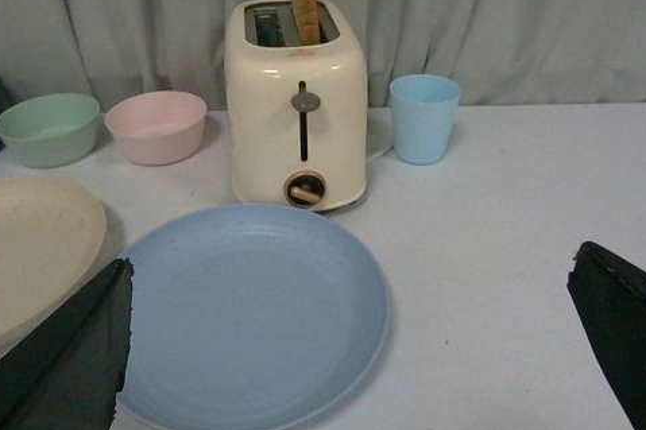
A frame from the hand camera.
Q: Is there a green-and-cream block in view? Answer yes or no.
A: No.
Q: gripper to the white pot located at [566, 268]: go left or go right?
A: There isn't a white pot in this view.
